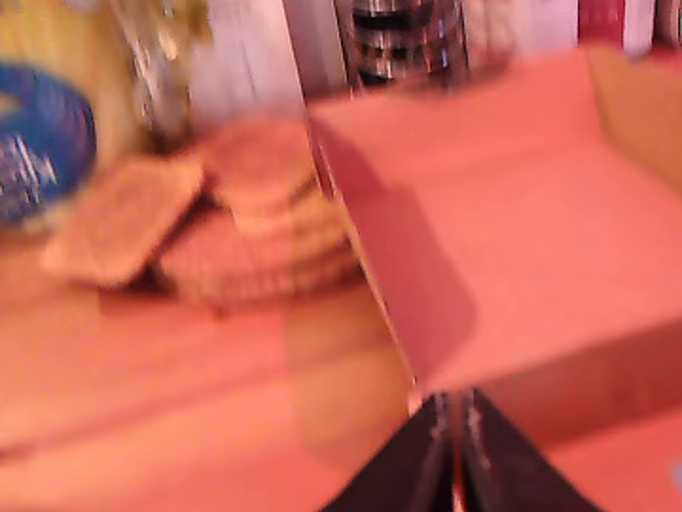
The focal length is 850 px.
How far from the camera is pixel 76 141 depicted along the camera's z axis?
589 millimetres

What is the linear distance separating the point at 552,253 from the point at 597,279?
35 mm

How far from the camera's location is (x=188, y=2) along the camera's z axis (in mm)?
563

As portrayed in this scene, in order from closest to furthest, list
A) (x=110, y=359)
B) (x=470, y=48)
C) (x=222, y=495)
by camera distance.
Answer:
(x=222, y=495)
(x=110, y=359)
(x=470, y=48)

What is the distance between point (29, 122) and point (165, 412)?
0.731 feet

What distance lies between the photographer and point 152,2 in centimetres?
56.7

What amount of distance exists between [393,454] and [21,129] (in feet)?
1.709

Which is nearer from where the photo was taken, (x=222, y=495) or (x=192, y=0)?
(x=222, y=495)

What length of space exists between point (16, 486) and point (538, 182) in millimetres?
326

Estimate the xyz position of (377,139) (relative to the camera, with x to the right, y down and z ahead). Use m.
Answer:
(0.024, -0.076, 0.554)

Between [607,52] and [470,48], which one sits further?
[470,48]

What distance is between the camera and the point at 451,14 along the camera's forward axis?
0.627 meters

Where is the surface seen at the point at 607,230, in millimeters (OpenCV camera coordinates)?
(141, -13, 444)

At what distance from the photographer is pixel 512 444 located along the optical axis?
10.9 cm

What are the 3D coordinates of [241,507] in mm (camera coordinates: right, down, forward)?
(-46, 118, 413)

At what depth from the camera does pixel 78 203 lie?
61.2 cm

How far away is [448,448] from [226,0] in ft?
1.834

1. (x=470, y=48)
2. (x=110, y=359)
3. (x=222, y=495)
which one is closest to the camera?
(x=222, y=495)

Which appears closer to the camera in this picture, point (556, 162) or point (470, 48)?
point (556, 162)

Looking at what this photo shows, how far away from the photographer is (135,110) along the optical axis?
60.4cm

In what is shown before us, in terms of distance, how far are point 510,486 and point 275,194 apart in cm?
45.3

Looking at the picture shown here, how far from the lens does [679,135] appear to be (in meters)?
0.453

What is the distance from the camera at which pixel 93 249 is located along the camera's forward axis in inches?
22.24
